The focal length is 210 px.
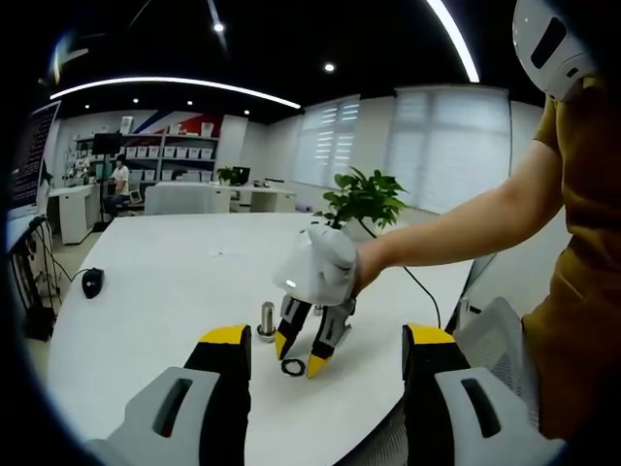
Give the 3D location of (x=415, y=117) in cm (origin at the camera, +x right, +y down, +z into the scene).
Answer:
(124.9, -157.1, 213.5)

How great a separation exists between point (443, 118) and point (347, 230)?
212.3 centimetres

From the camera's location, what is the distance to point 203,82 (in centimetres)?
246.3

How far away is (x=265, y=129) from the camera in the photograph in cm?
469.0

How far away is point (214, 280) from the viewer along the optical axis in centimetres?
43.6

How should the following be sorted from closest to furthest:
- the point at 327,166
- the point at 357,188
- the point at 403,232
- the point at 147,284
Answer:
the point at 403,232 < the point at 147,284 < the point at 357,188 < the point at 327,166

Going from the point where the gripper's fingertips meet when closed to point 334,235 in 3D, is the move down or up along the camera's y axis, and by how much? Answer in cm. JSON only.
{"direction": "up", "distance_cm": 6.1}

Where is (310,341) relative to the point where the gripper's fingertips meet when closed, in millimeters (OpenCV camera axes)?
(-20, 116, 203)

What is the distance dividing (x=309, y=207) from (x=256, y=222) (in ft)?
8.841

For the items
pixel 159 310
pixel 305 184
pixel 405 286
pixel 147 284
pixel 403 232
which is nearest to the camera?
pixel 403 232

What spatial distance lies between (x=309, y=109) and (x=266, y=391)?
15.070 ft

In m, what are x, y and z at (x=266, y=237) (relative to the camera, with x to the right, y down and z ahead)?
(-0.226, -0.005, 0.845)

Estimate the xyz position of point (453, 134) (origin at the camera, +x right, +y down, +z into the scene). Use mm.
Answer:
(1564, -1217, 1805)

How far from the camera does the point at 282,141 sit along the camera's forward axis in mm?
4380

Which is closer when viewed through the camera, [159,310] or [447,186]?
[159,310]

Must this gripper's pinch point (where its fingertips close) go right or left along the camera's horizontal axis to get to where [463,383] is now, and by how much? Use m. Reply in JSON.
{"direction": "right", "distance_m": 0.048}

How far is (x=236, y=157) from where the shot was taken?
430.1 centimetres

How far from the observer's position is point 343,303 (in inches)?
9.08

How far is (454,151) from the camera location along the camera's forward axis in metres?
1.832

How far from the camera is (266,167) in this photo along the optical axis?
4.909 meters

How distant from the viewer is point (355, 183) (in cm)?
106.7

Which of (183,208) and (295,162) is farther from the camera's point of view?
(295,162)

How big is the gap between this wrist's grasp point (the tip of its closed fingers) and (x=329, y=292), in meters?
0.073

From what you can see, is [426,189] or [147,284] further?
[426,189]

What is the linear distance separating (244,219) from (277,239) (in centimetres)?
34.0

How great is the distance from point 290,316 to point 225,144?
4.862 m

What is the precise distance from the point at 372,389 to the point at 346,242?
0.728ft
